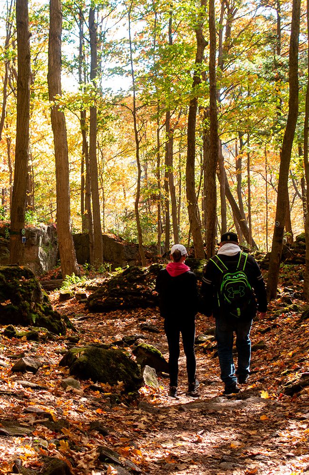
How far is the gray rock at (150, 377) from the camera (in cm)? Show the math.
Edge pixels: (147, 365), (153, 389)
Real size ≈ 36.6 cm
Size in pixels = √((153 − 147)² + (389 − 365)²) = 25 px
Focal length ≈ 400 px
Depth = focal length × real size / size in pixels = 400 × 36.6 / 25 = 585.6 cm
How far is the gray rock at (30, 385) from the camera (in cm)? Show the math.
Edge pixels: (17, 382), (48, 388)
Real size ≈ 35.6 cm
Size in pixels = √((48 − 17)² + (388 − 382)²) = 32 px
Depth = focal length × real size / size in pixels = 400 × 35.6 / 32 = 445.0 cm
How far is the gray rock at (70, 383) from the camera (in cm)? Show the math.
Edge pixels: (61, 383), (80, 383)
Real size ≈ 22.5 cm
Size in pixels = 80 − 61 = 19 px
Depth = focal length × real size / size in pixels = 400 × 22.5 / 19 = 473.7 cm
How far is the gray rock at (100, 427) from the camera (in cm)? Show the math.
Edge pixels: (89, 424), (109, 431)
Real size ≈ 19.1 cm
Size in pixels = √((109 − 89)² + (431 − 424)²) = 21 px
Depth = focal length × real size / size in pixels = 400 × 19.1 / 21 = 363.8 cm
